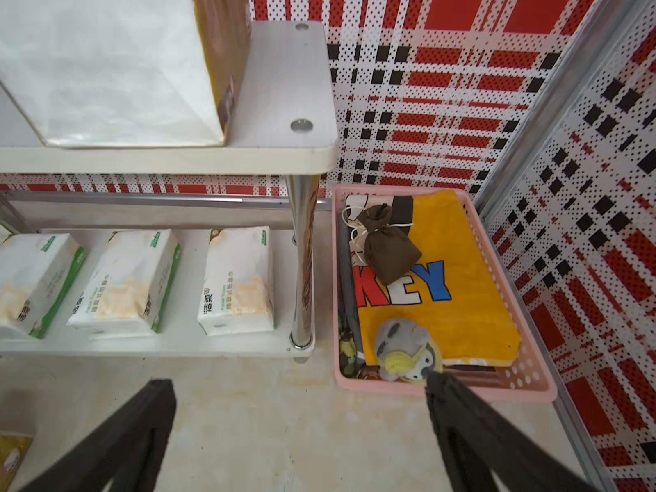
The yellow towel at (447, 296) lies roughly 14.5 in from the fingertips.
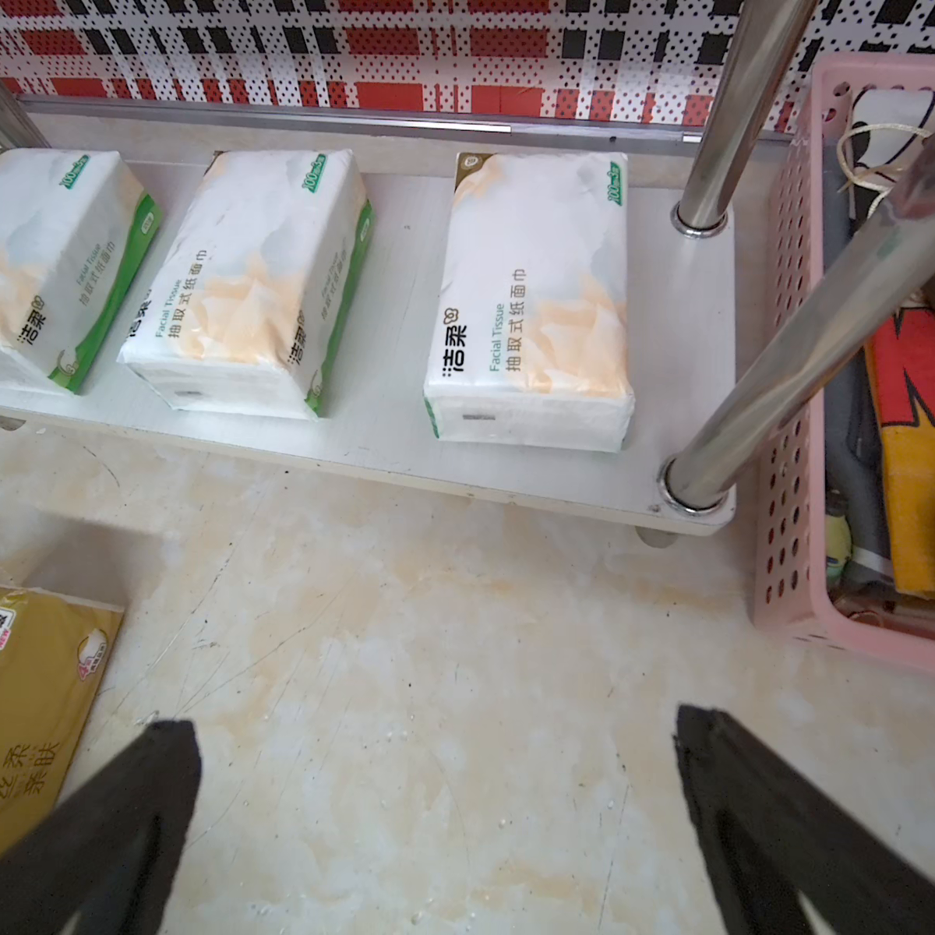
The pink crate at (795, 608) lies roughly 8.4 in from the fingertips.
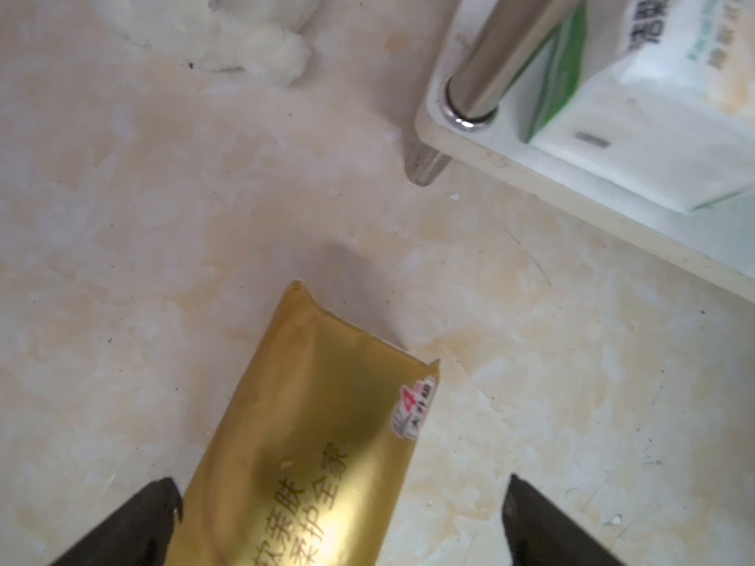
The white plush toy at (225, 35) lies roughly 7.9 in from the fingertips.
